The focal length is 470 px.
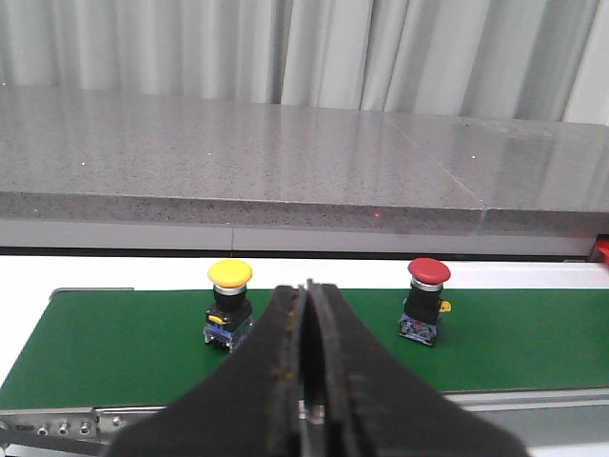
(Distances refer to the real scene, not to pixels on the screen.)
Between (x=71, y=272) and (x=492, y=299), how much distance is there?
1.720ft

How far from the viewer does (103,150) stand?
77.7cm

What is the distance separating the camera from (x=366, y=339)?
0.088 m

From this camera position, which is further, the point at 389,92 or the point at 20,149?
the point at 389,92

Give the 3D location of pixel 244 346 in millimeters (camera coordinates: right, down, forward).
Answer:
(-11, 25, 85)

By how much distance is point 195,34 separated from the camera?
114.0 centimetres

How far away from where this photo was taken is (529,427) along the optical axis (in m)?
0.451

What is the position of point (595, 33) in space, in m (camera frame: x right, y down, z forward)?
(0.752, -0.450, 1.218)

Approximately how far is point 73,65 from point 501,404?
1.169m

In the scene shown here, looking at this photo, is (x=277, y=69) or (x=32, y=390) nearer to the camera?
(x=32, y=390)

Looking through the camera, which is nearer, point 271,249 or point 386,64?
point 271,249

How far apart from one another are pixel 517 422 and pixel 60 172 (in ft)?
2.135

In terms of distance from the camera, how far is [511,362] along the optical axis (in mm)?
434

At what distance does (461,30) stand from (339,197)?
2.486ft

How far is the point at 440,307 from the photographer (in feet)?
1.443

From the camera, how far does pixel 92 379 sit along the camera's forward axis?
0.375 meters

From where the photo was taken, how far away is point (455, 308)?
505mm
